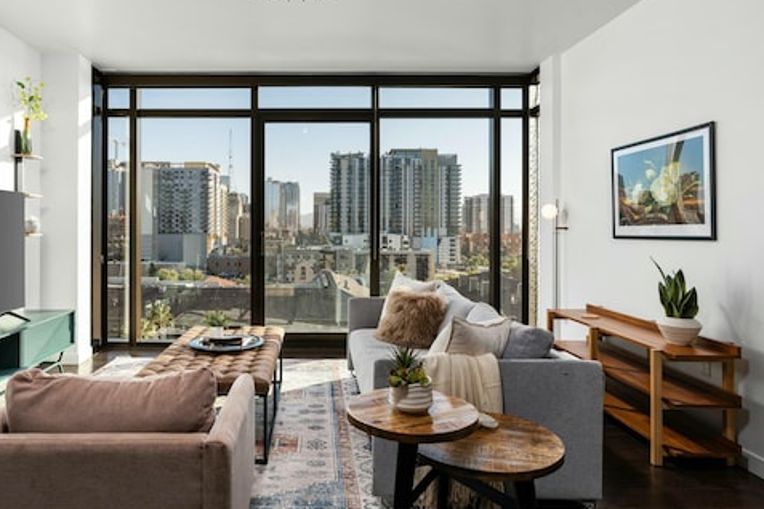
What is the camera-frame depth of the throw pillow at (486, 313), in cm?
329.0
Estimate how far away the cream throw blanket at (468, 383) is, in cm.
249.6
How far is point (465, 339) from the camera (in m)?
2.67
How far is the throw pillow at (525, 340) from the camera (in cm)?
263.1
